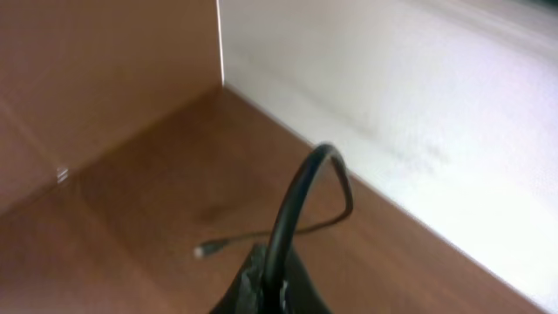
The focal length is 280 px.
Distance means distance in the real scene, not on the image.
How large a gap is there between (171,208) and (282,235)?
1.681ft

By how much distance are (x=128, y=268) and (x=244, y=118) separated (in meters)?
0.40

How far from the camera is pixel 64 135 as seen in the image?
1.646ft

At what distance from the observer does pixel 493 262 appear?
0.52 m

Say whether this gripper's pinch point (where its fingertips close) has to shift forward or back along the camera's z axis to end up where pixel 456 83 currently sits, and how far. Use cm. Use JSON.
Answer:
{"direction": "forward", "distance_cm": 29.8}

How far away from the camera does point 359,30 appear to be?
0.44 m

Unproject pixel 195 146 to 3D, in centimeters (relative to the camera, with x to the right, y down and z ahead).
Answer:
(-18.9, -2.6, 63.5)

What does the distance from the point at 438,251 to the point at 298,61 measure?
46.3 cm

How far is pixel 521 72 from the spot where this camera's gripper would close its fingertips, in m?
0.41

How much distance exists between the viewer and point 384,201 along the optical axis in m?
0.60

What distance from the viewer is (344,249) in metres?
0.53

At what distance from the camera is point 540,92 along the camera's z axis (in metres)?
0.34

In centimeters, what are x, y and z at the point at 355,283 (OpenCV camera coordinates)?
(13.3, 22.2, 49.8)

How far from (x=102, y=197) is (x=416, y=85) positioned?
1.933ft

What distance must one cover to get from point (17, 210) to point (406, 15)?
2.352 feet

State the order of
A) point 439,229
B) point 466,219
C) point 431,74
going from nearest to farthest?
point 431,74 → point 466,219 → point 439,229

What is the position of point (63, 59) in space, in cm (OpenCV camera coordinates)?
(-33.1, -15.0, 42.8)

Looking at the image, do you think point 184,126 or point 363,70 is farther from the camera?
point 184,126

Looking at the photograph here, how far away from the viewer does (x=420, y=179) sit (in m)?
0.53

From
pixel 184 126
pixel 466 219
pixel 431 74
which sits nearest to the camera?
pixel 431 74

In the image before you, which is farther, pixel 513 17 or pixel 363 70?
pixel 363 70

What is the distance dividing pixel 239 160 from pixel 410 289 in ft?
1.36

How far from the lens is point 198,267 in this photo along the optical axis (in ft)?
1.59

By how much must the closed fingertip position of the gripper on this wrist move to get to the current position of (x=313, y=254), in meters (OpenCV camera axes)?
(0.063, 0.144, 0.426)

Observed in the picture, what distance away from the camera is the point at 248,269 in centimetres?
7.3

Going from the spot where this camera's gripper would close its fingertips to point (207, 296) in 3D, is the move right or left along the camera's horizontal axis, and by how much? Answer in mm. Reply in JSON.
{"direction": "left", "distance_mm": 118}

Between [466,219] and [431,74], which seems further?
[466,219]
